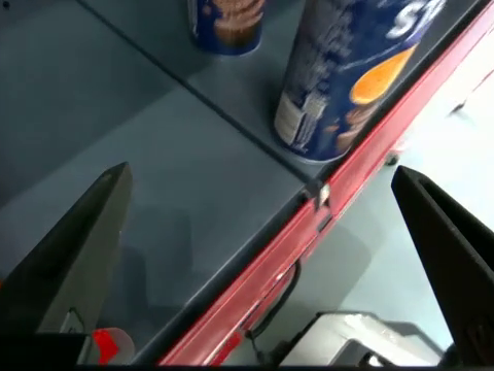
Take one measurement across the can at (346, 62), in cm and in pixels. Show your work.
Real span ≈ 6.3 cm
Edges: (298, 31), (387, 88)
Span in the image = √((387 - 298)² + (88 - 31)²) = 106 px
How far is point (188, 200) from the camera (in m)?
0.240
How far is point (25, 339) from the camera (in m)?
0.064
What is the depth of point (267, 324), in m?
1.044
